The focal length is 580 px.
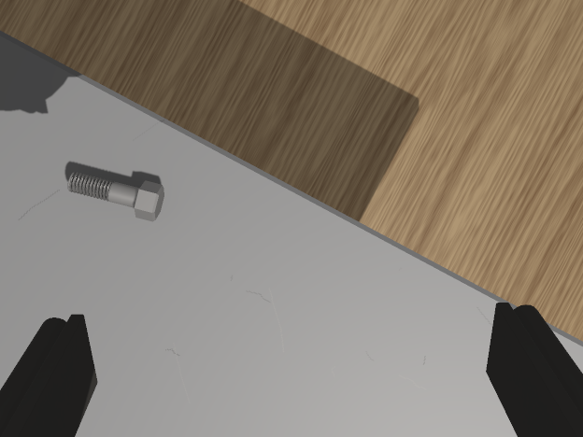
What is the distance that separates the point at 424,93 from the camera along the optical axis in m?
1.026

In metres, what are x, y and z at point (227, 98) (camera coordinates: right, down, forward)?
(-0.112, -0.211, 1.015)

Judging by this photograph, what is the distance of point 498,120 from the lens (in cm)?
103.1

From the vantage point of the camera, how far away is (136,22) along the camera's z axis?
39.67 inches

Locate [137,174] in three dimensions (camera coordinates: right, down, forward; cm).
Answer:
(-5.9, -1.7, 22.4)

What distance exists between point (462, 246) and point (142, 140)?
89.2cm

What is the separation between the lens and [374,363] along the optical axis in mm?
228

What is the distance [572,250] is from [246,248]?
3.177 ft

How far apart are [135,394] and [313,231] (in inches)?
3.70

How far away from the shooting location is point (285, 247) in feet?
0.742

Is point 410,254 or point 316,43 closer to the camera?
point 410,254

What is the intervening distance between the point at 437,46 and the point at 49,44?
680 mm

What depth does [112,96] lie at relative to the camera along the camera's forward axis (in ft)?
0.731

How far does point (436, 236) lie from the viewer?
1.032 m

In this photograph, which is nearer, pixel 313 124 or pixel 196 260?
pixel 196 260

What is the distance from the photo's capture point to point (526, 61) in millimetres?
1031

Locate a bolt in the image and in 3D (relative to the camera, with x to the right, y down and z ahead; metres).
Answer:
(121, 193), at (-0.063, -0.009, 0.214)
